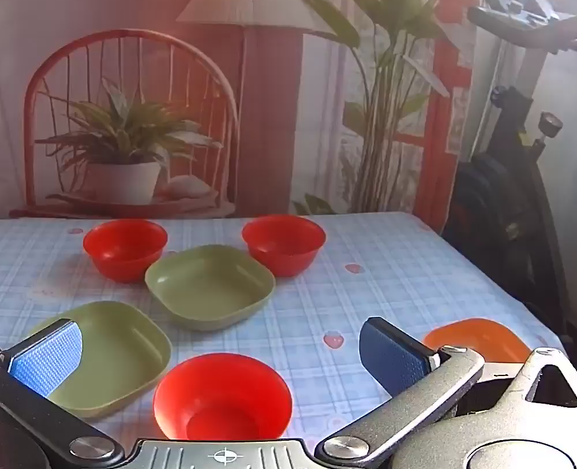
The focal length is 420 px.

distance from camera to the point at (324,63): 76.8 centimeters.
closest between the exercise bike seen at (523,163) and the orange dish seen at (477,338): The orange dish.
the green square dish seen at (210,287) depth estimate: 56.1 centimeters.
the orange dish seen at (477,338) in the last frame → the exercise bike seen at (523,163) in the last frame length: 54.5 centimeters.
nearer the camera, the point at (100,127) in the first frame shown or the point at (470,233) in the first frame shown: The point at (100,127) in the first frame shown.
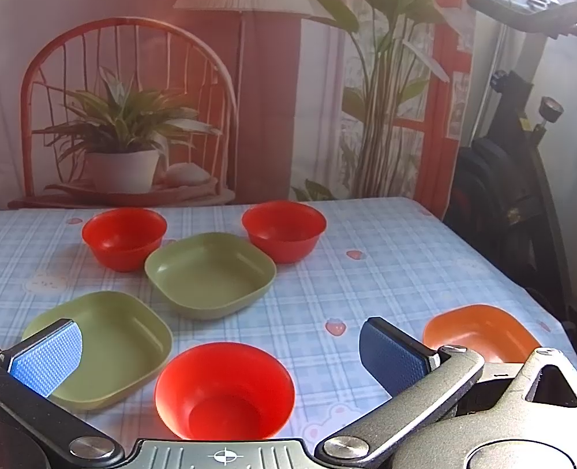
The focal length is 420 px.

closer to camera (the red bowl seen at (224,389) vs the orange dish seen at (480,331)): The red bowl.
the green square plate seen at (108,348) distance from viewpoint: 42.8 centimeters.
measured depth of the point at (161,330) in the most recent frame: 43.2 centimeters.
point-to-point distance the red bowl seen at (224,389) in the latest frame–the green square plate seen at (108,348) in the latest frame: 14.0 centimeters.
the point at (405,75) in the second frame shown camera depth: 81.4 centimeters.
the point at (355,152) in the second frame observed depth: 88.2 centimeters.
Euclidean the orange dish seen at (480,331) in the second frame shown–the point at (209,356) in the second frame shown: 33.4 centimeters.
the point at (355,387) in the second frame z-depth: 42.6 centimeters.
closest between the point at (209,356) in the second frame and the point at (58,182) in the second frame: The point at (209,356) in the second frame.
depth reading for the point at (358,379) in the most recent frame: 43.7 centimeters.
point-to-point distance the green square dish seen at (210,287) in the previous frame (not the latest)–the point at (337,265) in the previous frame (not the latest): 19.9 centimeters.
